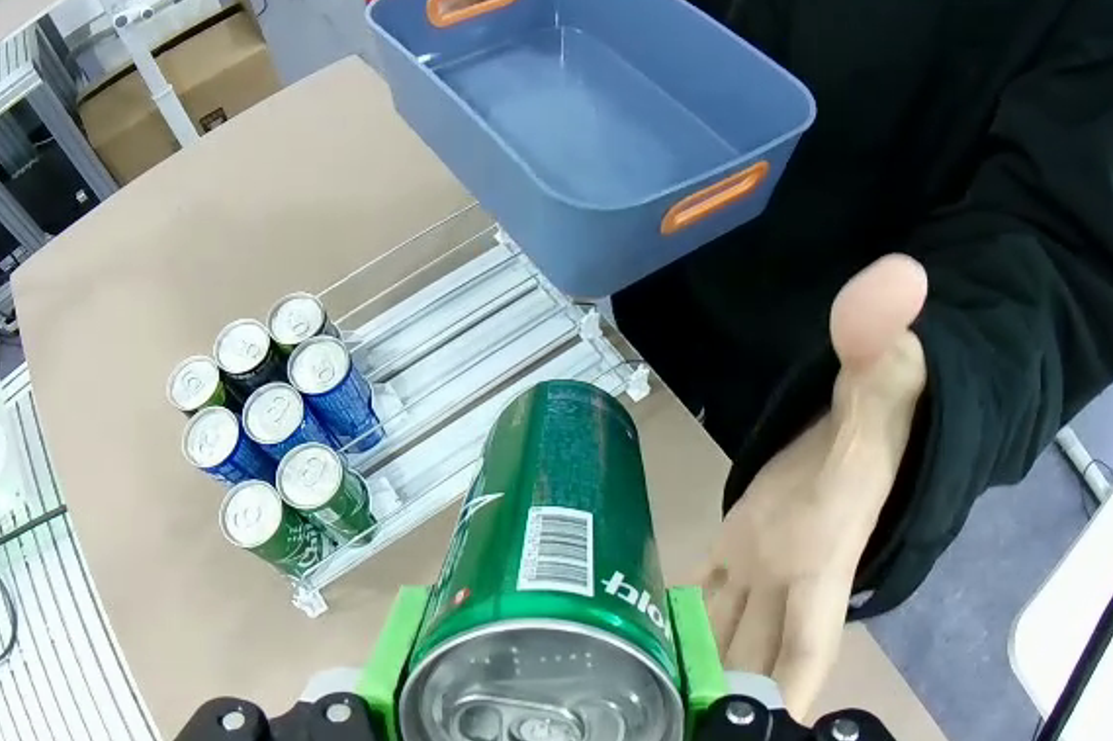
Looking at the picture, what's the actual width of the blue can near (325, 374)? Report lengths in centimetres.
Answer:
5.0 cm
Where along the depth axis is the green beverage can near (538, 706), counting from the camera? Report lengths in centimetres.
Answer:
10.6 cm
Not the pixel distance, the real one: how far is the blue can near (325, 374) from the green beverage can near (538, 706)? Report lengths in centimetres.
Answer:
46.8 cm
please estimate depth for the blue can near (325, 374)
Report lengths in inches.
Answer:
21.1 in
